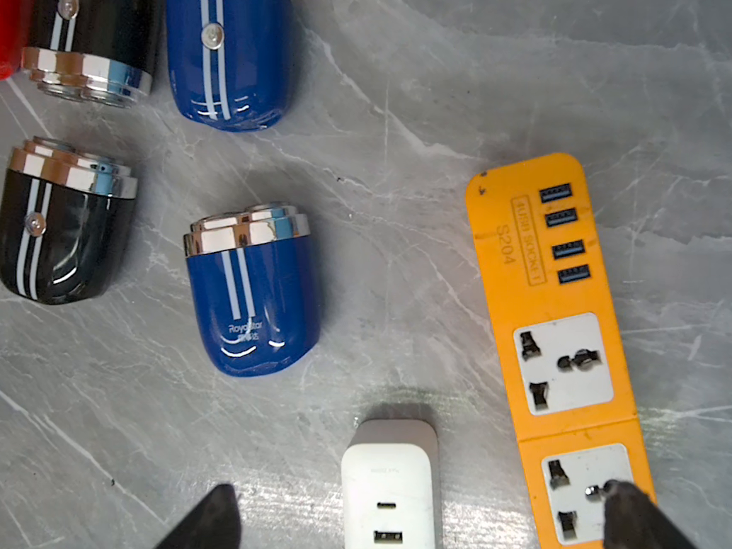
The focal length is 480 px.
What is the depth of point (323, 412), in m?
0.236
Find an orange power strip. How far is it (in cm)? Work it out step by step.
Pixel: (531, 214)
Edges: (504, 381), (623, 355)
Size in pixels = √((623 - 504)² + (381 - 355)²) = 122 px
True size ≈ 4.8 cm
Depth = focal length · true size / size in pixels = 480 · 4.8 / 122 = 18.9 cm
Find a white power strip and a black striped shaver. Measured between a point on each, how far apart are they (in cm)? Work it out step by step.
White power strip: pixel (389, 467), depth ≈ 20.6 cm
Black striped shaver: pixel (68, 202), depth ≈ 21.6 cm
Difference across the image ≈ 18.1 cm
Depth difference = 21.6 - 20.6 = 1.0 cm
Straight-line distance = √(difference across the image² + depth difference²) = √(18.1² + 1.0²) = 18.1 cm
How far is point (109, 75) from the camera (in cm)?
21.8
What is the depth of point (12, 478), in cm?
25.6
